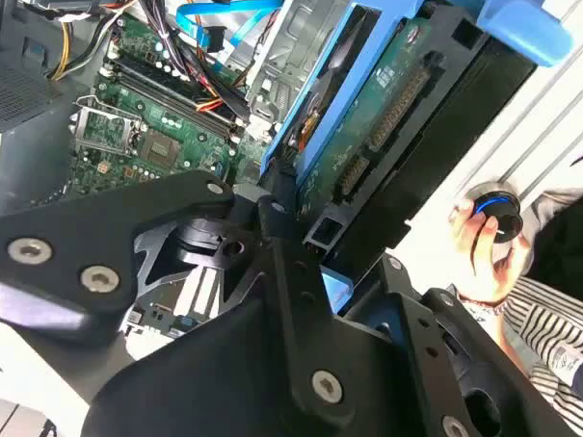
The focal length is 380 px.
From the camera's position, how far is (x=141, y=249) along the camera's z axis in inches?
3.42

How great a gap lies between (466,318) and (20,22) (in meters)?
0.496

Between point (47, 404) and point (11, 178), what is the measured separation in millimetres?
366

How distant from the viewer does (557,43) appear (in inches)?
3.26

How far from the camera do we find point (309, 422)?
5.7cm

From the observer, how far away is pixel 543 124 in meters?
0.448

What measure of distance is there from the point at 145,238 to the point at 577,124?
1.739 ft

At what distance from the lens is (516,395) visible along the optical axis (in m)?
0.087

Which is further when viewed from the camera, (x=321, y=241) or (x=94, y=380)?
(x=321, y=241)

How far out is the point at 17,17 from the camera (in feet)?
1.286

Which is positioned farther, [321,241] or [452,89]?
[321,241]

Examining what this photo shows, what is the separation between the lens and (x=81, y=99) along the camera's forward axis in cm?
40.2

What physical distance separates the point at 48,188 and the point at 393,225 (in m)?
0.459

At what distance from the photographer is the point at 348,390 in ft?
0.208

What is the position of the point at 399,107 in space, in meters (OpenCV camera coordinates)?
(0.029, -0.030, 0.102)

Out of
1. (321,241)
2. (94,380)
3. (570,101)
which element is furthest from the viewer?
(570,101)

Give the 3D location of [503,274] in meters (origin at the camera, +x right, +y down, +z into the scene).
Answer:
(0.275, 0.073, 0.494)

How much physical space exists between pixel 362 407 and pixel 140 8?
434 millimetres

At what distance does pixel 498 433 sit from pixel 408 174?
0.067 meters

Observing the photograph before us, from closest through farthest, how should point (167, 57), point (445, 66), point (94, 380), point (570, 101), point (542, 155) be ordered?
point (94, 380) → point (445, 66) → point (167, 57) → point (570, 101) → point (542, 155)

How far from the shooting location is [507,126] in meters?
0.450

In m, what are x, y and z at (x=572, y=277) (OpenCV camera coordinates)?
(0.527, 0.111, 0.709)

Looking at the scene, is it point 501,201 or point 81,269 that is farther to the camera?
point 501,201
